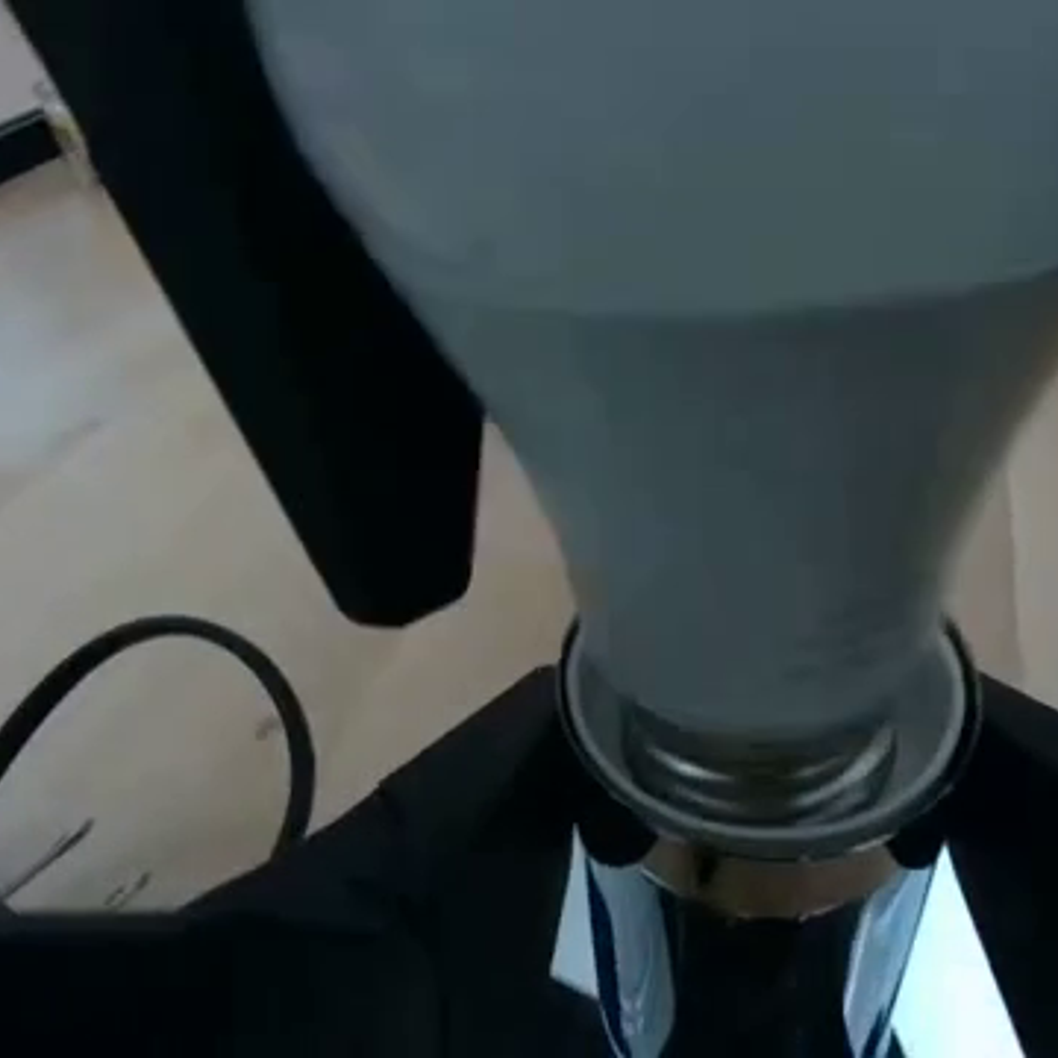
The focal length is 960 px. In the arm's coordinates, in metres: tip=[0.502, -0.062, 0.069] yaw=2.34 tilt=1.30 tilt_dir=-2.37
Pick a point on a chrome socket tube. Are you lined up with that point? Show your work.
Chrome socket tube: at (768, 941)
Spot straight below the gripper: (733, 1001)
Error right in the picture ≈ 0.000 m
Error up in the picture ≈ -0.029 m (measured parallel to the ground, though from here the point appears above the landing spot)
Picture right, in the arm's axes = (cos(yaw), sin(yaw)) = (cos(2.34), sin(2.34)) = (-0.696, 0.718)
Picture up, in the arm's axes = (-sin(yaw), cos(yaw)) = (-0.718, -0.696)
Move = error right · picture right + error up · picture up = 0.000 · (-0.696, 0.718) + (-0.029) · (-0.718, -0.696) = (0.021, 0.020) m
New position = tip + move = (0.502, -0.062) + (0.021, 0.020) = (0.523, -0.042) m
Length of the move = √(0.021² + 0.020²) = 0.029 m
Lined up (within 0.02 m)? 0.029 ≥ 0.02, so no
